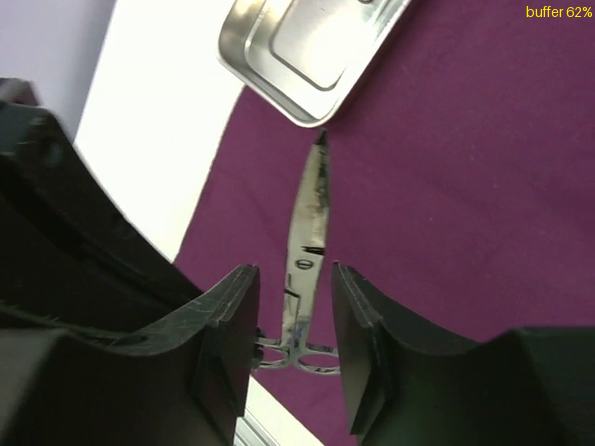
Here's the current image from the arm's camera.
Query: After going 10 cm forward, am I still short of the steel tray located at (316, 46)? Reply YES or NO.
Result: YES
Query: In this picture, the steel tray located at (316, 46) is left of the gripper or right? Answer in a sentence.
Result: In this image, the steel tray located at (316, 46) sits on the gripper's right.
